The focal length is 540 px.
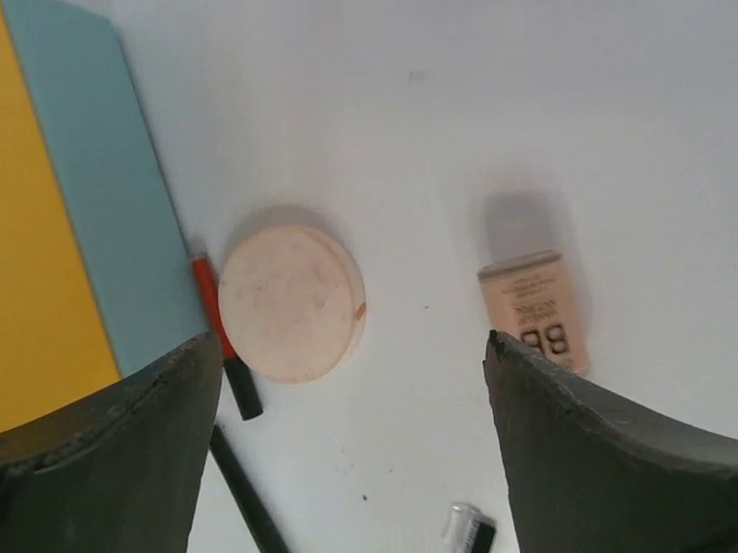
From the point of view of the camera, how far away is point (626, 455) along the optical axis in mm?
71

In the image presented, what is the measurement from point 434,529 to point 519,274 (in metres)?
0.153

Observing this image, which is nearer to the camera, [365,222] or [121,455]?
[121,455]

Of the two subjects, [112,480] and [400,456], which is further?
[400,456]

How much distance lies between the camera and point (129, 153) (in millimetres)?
312

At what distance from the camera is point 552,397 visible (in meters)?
0.097

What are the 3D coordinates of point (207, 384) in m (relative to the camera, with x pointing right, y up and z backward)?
(-0.041, -0.027, -0.134)

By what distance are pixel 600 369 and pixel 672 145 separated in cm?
10.0

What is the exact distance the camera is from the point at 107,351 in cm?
26.1

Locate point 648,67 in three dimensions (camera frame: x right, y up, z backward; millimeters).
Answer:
(115, 86, -221)

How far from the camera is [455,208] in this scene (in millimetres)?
261

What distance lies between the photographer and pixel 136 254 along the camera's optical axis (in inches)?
11.58

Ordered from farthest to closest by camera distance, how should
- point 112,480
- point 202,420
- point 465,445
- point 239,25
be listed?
point 239,25, point 465,445, point 202,420, point 112,480

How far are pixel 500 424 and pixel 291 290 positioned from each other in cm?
17.7

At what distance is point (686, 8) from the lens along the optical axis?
0.213 metres

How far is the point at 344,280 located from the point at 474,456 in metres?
0.111

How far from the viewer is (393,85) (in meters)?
0.267

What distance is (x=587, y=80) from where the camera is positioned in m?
0.230

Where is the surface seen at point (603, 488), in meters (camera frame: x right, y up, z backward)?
(0.034, -0.031, -0.078)

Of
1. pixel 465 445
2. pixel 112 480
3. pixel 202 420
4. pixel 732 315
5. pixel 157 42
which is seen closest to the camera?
pixel 112 480

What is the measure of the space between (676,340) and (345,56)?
20.5cm

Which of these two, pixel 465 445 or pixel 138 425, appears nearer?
pixel 138 425

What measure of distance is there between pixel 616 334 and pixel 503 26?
14.7 centimetres
